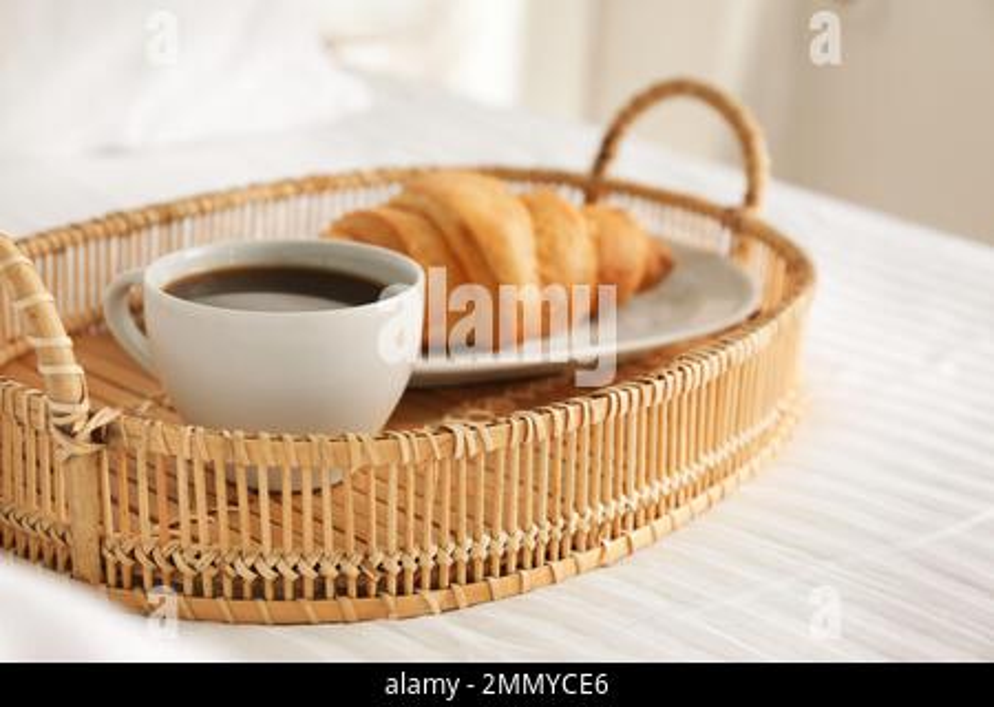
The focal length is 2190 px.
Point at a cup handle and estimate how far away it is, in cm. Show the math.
Position in the image: (124, 319)
Endpoints: (118, 277), (149, 372)
Size in the image = √((149 - 118)² + (372 - 277)²) = 100 px
Actual size ≈ 3.8 cm
Distance = focal length · actual size / size in the image = 2190 · 3.8 / 100 = 83.2 cm
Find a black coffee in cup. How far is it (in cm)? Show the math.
Position in the image: (277, 288)
Endpoints: (164, 288), (383, 288)
Size in the image = 383 - 164 = 219 px
Actual size ≈ 8.3 cm
Distance = focal length · actual size / size in the image = 2190 · 8.3 / 219 = 83.0 cm
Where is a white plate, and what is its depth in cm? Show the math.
Position in the image: (637, 325)
Endpoints: (411, 383), (756, 286)
Size in the image = √((756 - 411)² + (383 - 286)²) = 358 px
Actual size ≈ 15.9 cm
Distance = focal length · actual size / size in the image = 2190 · 15.9 / 358 = 97.3 cm
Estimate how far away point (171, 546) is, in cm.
74.5
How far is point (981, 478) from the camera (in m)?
0.88
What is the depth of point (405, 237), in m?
0.92
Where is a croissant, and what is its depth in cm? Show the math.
Position in the image: (509, 250)
Endpoints: (332, 224), (668, 272)
Size in the image = √((668 - 332)² + (272 - 224)²) = 339 px
Actual size ≈ 14.4 cm
Distance = focal length · actual size / size in the image = 2190 · 14.4 / 339 = 93.0 cm
